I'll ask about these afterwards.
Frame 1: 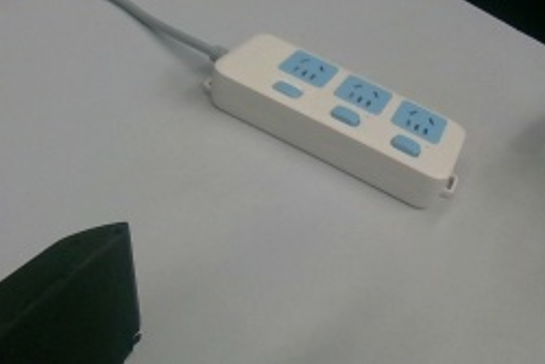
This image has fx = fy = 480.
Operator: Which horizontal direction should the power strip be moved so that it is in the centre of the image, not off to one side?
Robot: Left.
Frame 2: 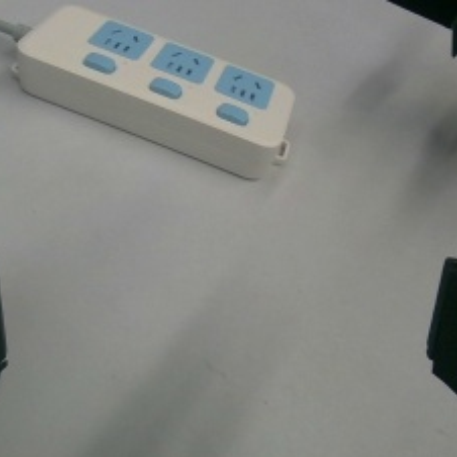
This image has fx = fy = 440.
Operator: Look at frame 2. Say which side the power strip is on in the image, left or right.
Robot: Left.
